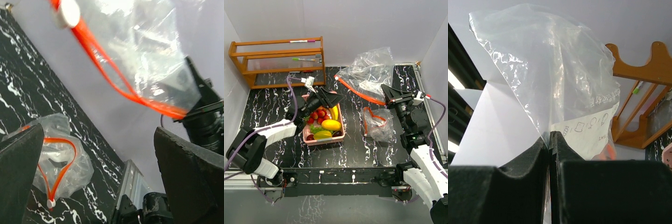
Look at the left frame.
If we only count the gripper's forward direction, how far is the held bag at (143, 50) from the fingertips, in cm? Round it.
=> Around 11 cm forward.
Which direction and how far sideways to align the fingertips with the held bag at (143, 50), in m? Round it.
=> Close to 0.05 m right.
